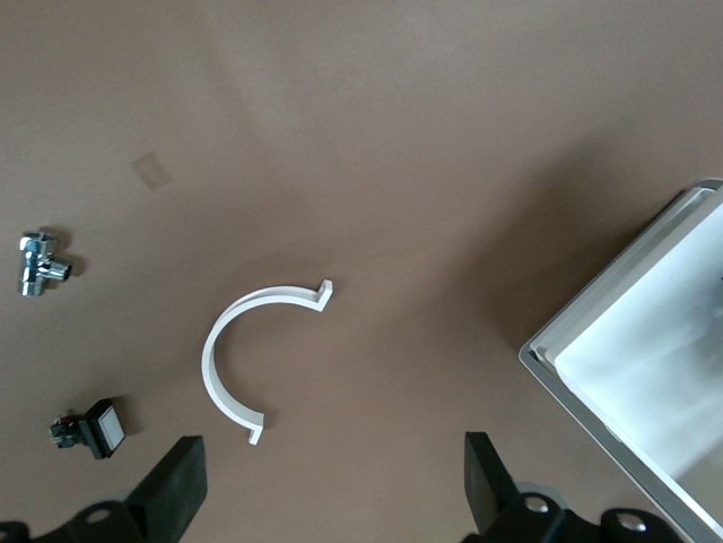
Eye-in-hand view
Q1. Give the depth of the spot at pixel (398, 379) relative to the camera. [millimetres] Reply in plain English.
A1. The camera is 498 millimeters from the spot at pixel (398, 379).

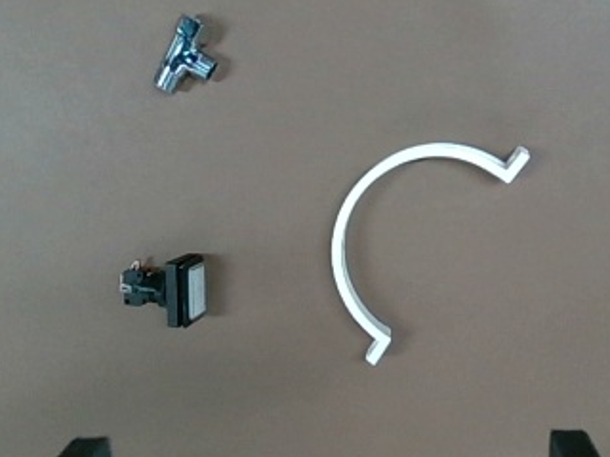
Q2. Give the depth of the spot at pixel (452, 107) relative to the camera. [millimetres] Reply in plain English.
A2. The camera is 538 millimeters from the spot at pixel (452, 107).

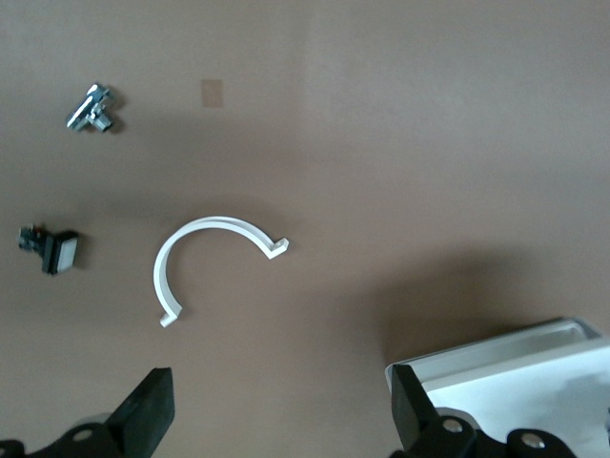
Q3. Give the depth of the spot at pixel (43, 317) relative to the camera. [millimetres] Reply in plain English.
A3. The camera is 493 millimeters from the spot at pixel (43, 317).

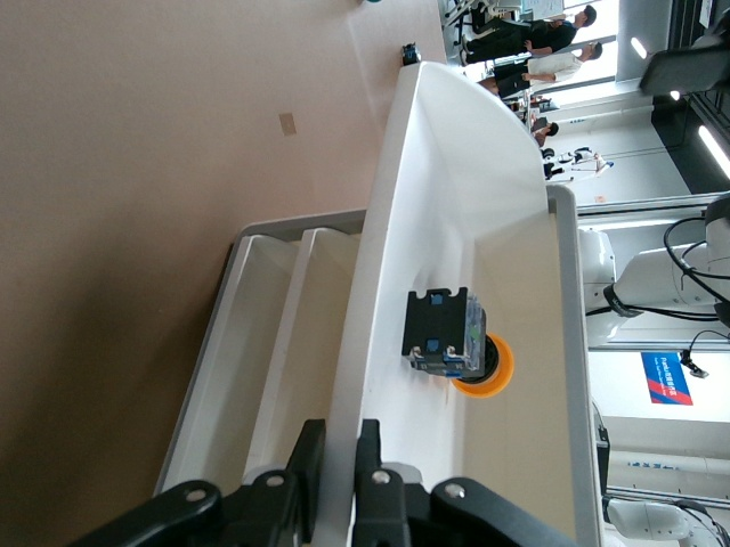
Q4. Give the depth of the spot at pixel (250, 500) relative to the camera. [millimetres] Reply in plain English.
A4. The camera is 108 millimeters from the spot at pixel (250, 500).

